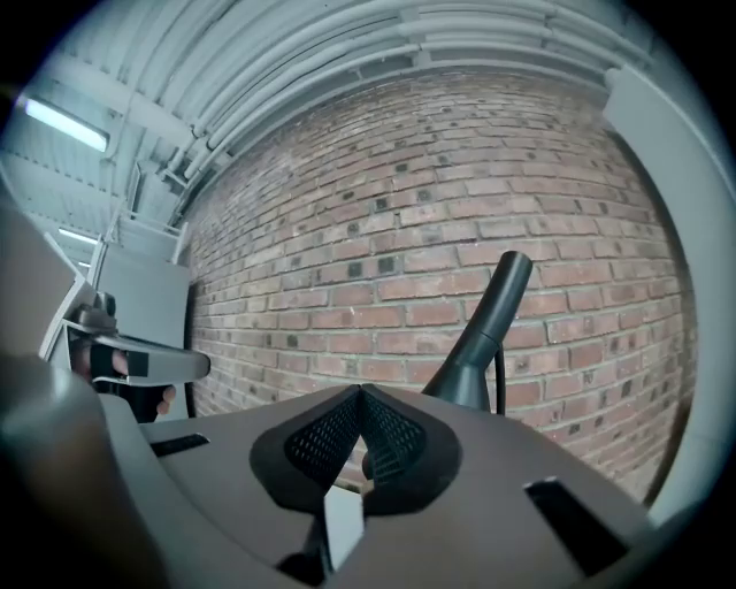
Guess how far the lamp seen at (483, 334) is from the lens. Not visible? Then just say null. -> The lamp seen at (483, 334) sits 0.167 m from the camera.
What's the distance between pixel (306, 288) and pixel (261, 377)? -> A straight line from pixel (306, 288) to pixel (261, 377) would be 0.330 m long.
